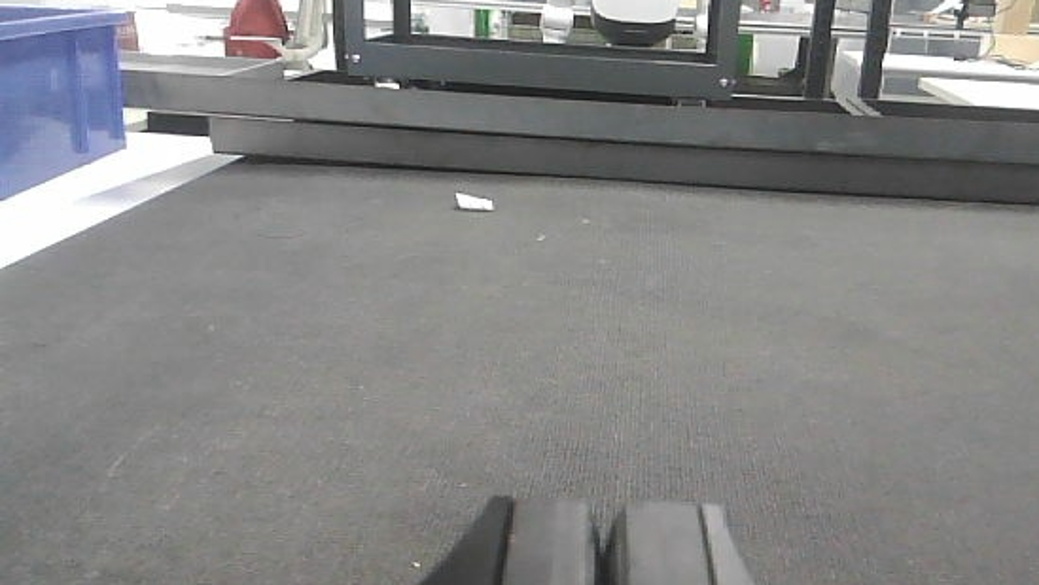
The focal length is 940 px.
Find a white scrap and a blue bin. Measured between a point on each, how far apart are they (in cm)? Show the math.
White scrap: pixel (475, 201), depth ~ 84.4 cm
Blue bin: pixel (57, 95), depth ~ 88.8 cm
Gap in the image plane ~ 41.2 cm
Depth gap = 88.8 - 84.4 = 4.4 cm
Distance = sqrt(gap in the image plane**2 + depth gap**2) = sqrt(41.2**2 + 4.4**2) = 41.4 cm
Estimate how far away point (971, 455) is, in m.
0.46
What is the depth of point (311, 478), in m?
0.40
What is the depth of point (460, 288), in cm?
64.0
